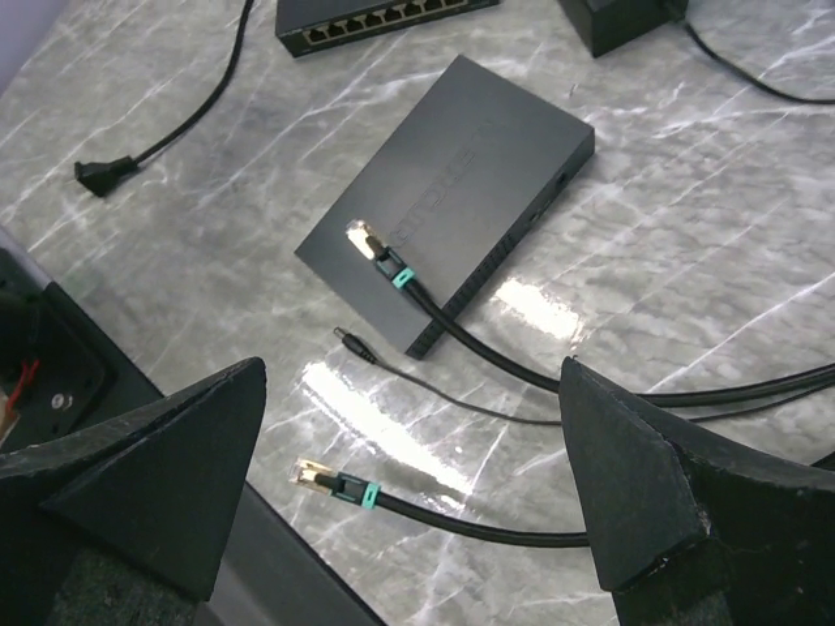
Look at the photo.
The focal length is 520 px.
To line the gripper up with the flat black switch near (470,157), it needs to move 2.8 cm right.
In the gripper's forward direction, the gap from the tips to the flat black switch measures 17.1 cm.
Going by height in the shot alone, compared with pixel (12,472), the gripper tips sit higher.
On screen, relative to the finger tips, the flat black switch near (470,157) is higher.
